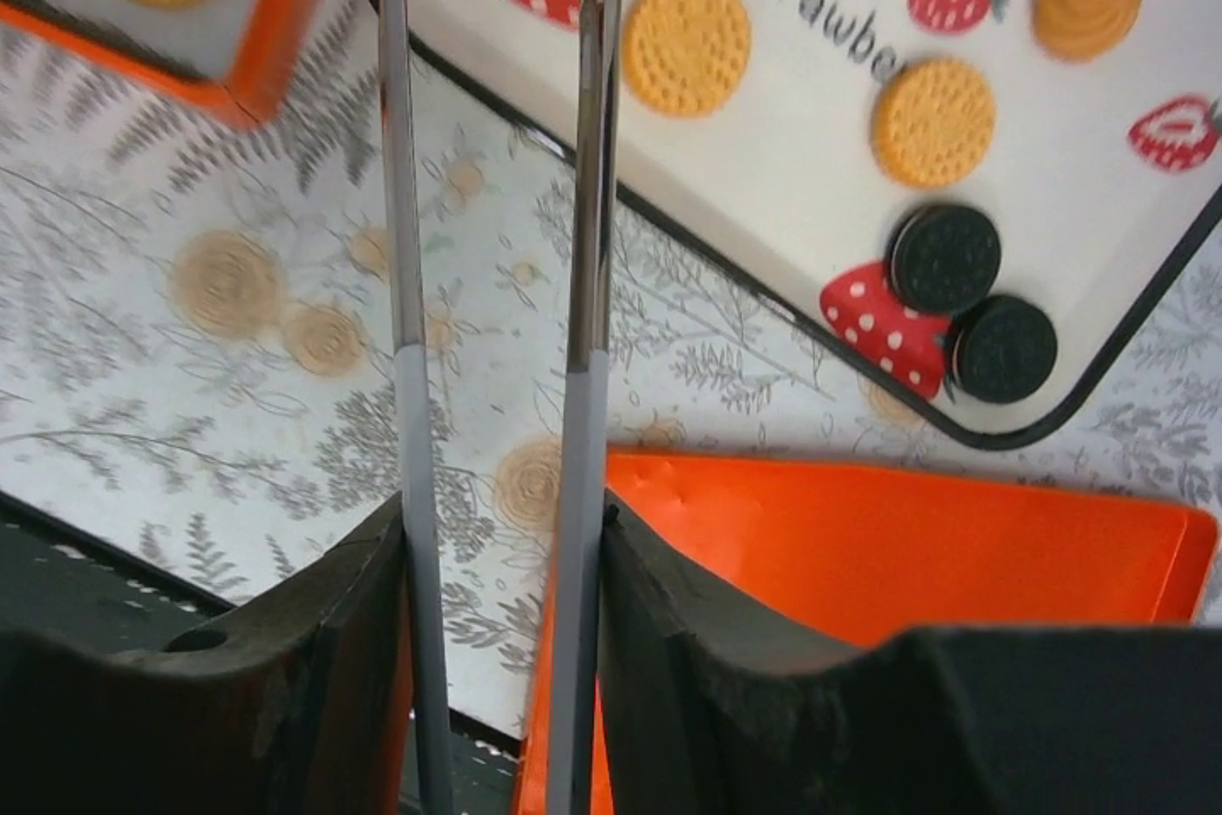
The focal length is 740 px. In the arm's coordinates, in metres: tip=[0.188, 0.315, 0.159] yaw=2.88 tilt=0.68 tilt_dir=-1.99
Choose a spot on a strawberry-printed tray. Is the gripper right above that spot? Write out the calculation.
Strawberry-printed tray: pixel (1093, 185)
Going straight down, the gripper lands at: (462, 386)
Error right in the picture ≈ 0.271 m
Error up in the picture ≈ 0.080 m
Picture right, in the arm's axes = (cos(yaw), sin(yaw)) = (cos(2.88), sin(2.88)) = (-0.966, 0.259)
Picture up, in the arm's axes = (-sin(yaw), cos(yaw)) = (-0.259, -0.966)
Move = error right × picture right + error up × picture up = 0.271 × (-0.966, 0.259) + 0.080 × (-0.259, -0.966) = (-0.283, -0.007) m
New position = tip + move = (0.188, 0.315) + (-0.283, -0.007) = (-0.095, 0.308) m
Length of the move = √((-0.283)² + (-0.007)²) = 0.283 m
Lined up (within 0.02 m)? 0.283 ≥ 0.02, so no
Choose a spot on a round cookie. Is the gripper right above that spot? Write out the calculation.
Round cookie: pixel (944, 253)
Going straight down, the gripper lands at: (462, 386)
Error right in the picture ≈ 0.195 m
Error up in the picture ≈ 0.051 m
Picture right, in the arm's axes = (cos(yaw), sin(yaw)) = (cos(2.88), sin(2.88)) = (-0.966, 0.259)
Picture up, in the arm's axes = (-sin(yaw), cos(yaw)) = (-0.259, -0.966)
Move = error right × picture right + error up × picture up = 0.195 × (-0.966, 0.259) + 0.051 × (-0.259, -0.966) = (-0.202, 0.001) m
New position = tip + move = (0.188, 0.315) + (-0.202, 0.001) = (-0.014, 0.316) m
Length of the move = √((-0.202)² + 0.001²) = 0.202 m
Lined up (within 0.02 m)? 0.202 ≥ 0.02, so no
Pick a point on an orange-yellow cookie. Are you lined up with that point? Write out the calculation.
Orange-yellow cookie: pixel (934, 114)
Going straight down, the gripper lands at: (462, 386)
Error right in the picture ≈ 0.184 m
Error up in the picture ≈ 0.104 m
Picture right, in the arm's axes = (cos(yaw), sin(yaw)) = (cos(2.88), sin(2.88)) = (-0.966, 0.259)
Picture up, in the arm's axes = (-sin(yaw), cos(yaw)) = (-0.259, -0.966)
Move = error right × picture right + error up × picture up = 0.184 × (-0.966, 0.259) + 0.104 × (-0.259, -0.966) = (-0.205, -0.053) m
New position = tip + move = (0.188, 0.315) + (-0.205, -0.053) = (-0.017, 0.262) m
Length of the move = √((-0.205)² + (-0.053)²) = 0.212 m
Lined up (within 0.02 m)? 0.212 ≥ 0.02, so no
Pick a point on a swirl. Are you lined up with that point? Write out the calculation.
Swirl: pixel (229, 281)
Going straight down, the gripper lands at: (462, 386)
Error right in the picture ≈ -0.086 m
Error up in the picture ≈ 0.043 m
Picture right, in the arm's axes = (cos(yaw), sin(yaw)) = (cos(2.88), sin(2.88)) = (-0.966, 0.259)
Picture up, in the arm's axes = (-sin(yaw), cos(yaw)) = (-0.259, -0.966)
Move = error right × picture right + error up × picture up = -0.086 × (-0.966, 0.259) + 0.043 × (-0.259, -0.966) = (0.072, -0.064) m
New position = tip + move = (0.188, 0.315) + (0.072, -0.064) = (0.260, 0.251) m
Length of the move = √(0.072² + (-0.064)²) = 0.096 m
Lined up (within 0.02 m)? 0.096 ≥ 0.02, so no
